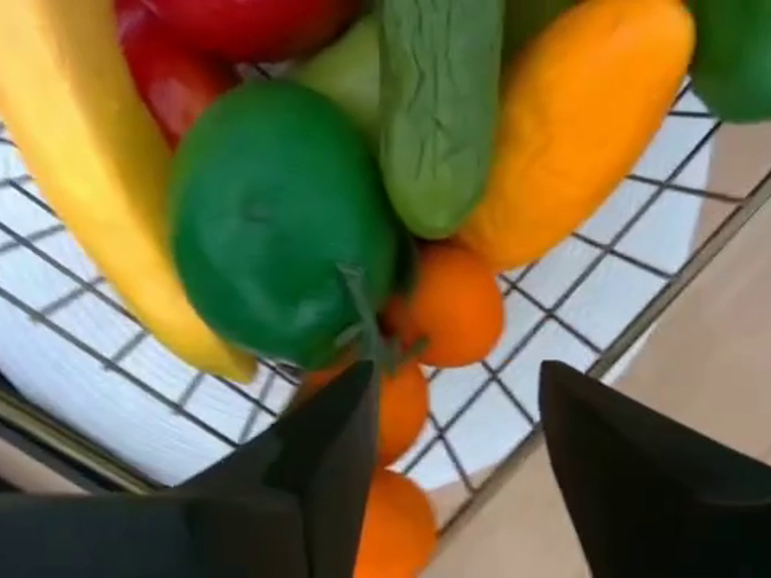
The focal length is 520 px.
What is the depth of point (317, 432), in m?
0.072
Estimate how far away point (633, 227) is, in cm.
26.7
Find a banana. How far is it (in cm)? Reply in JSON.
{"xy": [82, 177], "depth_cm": 14.5}
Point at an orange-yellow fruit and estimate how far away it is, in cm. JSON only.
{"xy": [574, 130], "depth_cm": 14.6}
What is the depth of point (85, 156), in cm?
14.3
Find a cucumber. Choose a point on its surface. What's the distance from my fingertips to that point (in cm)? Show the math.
Where the fingertips would meet: at (457, 384), depth ≈ 11.0 cm
Cucumber: at (442, 111), depth ≈ 13.3 cm
Forward = object depth - fingertip depth = 13.3 - 11.0 = 2.3 cm
Right of the fingertips ≈ -0.1 cm
Down from the fingertips ≈ -6.6 cm
Straight-line distance = √(forward² + right² + down²) = √(2.3² + (-0.1)² + (-6.6)²) = 7.0 cm
